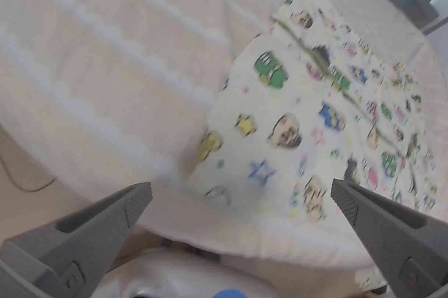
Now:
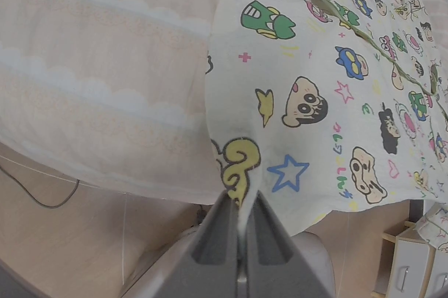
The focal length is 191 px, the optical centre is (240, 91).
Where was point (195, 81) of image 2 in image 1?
[190, 143]
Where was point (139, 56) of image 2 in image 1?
[151, 112]
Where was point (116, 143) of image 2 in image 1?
[115, 176]
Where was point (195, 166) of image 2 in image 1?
[174, 210]
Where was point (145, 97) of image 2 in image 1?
[148, 147]
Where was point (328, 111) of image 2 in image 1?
moved
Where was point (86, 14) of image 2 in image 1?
[114, 60]
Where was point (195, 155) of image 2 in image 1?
[176, 202]
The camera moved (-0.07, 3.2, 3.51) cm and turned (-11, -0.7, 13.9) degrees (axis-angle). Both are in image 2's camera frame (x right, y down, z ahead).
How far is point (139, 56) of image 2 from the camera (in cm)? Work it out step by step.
Match in image 1: (151, 112)
Lens distortion: too large to triangulate
Depth by eye ≈ 13.2 cm
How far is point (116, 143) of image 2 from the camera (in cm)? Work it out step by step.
Match in image 1: (115, 176)
Lens distortion: too large to triangulate
Depth by eye ≈ 11.6 cm
